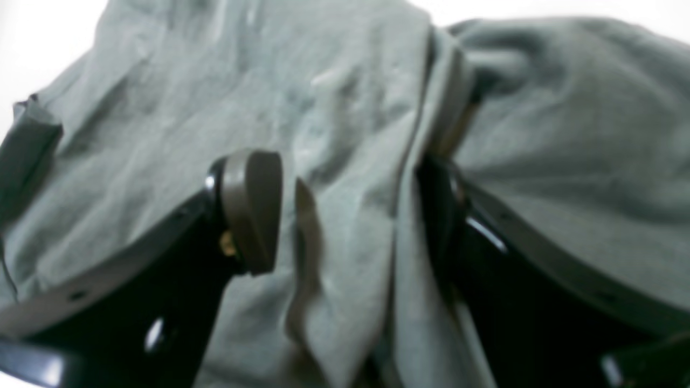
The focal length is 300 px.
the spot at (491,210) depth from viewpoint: 7.5 cm
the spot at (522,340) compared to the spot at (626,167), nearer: the spot at (522,340)
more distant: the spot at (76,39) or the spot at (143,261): the spot at (76,39)
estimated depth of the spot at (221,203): 8.3 cm
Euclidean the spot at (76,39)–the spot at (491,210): 26.8 cm
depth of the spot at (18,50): 20.7 cm
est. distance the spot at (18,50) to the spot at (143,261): 26.8 cm
